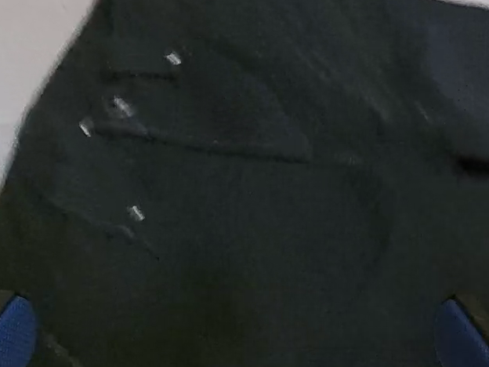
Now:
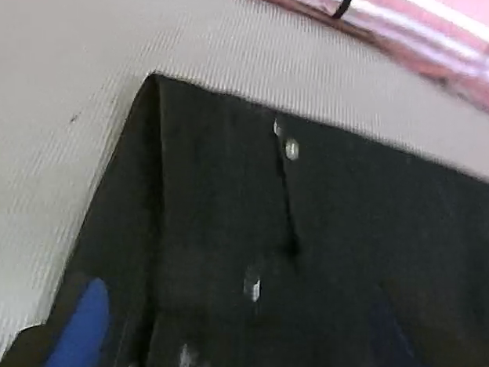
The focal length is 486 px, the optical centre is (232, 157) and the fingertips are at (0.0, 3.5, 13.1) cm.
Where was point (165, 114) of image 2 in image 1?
out of view
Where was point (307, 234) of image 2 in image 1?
[241, 44]
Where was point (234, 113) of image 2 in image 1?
out of view
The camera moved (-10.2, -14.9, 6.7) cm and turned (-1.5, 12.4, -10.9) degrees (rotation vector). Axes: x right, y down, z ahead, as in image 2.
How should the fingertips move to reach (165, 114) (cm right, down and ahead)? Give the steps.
In image 1: out of view, so can't triangulate
Estimated depth: about 28.0 cm
Right of the camera = (x - centre x) * depth / focal length = (165 - 232) * 28.0 / 486 = -3.9 cm
Down from the camera = (y - centre y) * depth / focal length = (114 - 157) * 28.0 / 486 = -2.5 cm
Offset = (right, down, depth) - fingertips = (-3.9, -2.5, 28.0) - (0.0, 3.5, 13.1) = (-3.9, -6.0, 14.9) cm
Would closing now pinch that exact spot? no
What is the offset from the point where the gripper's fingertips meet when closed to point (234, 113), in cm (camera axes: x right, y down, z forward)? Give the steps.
In image 1: out of view, so can't triangulate
Estimated depth: about 30.2 cm
Right of the camera = (x - centre x) * depth / focal length = (234 - 232) * 30.2 / 486 = 0.1 cm
Down from the camera = (y - centre y) * depth / focal length = (113 - 157) * 30.2 / 486 = -2.7 cm
Offset = (right, down, depth) - fingertips = (0.1, -2.7, 30.2) - (0.0, 3.5, 13.1) = (0.1, -6.2, 17.1) cm
Would closing now pinch that exact spot? no
